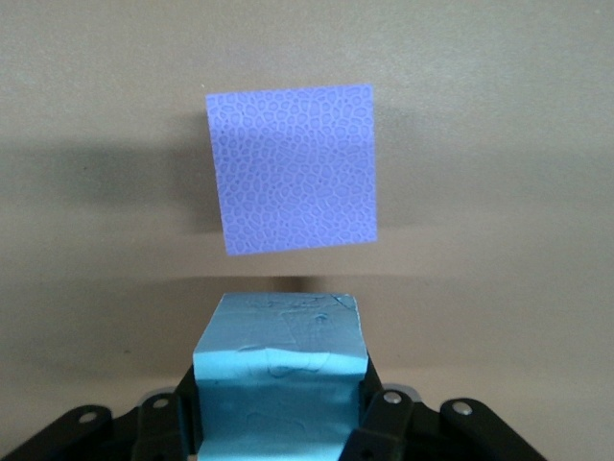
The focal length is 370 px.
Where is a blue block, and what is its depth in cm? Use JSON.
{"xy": [280, 357], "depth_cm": 12.3}
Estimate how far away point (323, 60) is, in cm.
18.4
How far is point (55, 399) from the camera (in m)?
0.222
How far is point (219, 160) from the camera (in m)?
0.130
